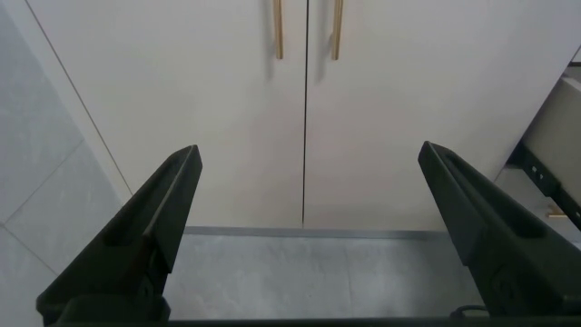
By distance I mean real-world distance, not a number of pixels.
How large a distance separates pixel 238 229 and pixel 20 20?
0.632 m

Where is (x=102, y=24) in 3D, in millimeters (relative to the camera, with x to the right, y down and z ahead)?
(-263, -199, 411)

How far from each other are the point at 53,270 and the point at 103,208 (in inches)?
6.04

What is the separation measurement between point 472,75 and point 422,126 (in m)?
0.109

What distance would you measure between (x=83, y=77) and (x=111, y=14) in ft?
0.418

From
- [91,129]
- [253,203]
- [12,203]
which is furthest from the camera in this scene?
[253,203]

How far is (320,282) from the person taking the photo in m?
0.758

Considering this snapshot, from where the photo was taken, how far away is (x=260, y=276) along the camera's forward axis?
774mm

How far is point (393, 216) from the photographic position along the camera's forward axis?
69.8 centimetres

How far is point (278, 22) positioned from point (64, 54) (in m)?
0.334

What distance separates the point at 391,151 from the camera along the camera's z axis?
1.825 ft

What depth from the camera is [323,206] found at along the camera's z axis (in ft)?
2.227

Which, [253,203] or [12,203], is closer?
[12,203]

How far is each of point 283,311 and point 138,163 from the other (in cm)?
47.2

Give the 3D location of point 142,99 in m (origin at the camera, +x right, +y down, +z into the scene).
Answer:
(-0.244, -0.112, 0.493)

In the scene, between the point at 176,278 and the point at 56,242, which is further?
the point at 176,278

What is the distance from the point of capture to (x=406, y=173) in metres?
0.596

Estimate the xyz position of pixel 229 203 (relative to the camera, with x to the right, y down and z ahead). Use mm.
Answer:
(-136, 85, 679)

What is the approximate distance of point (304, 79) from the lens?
1.506 ft

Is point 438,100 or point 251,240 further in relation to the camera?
point 251,240

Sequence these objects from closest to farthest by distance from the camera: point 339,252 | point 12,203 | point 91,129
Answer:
1. point 12,203
2. point 91,129
3. point 339,252

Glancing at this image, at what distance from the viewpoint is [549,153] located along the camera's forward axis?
48.5cm

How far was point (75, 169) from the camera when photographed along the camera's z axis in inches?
21.49
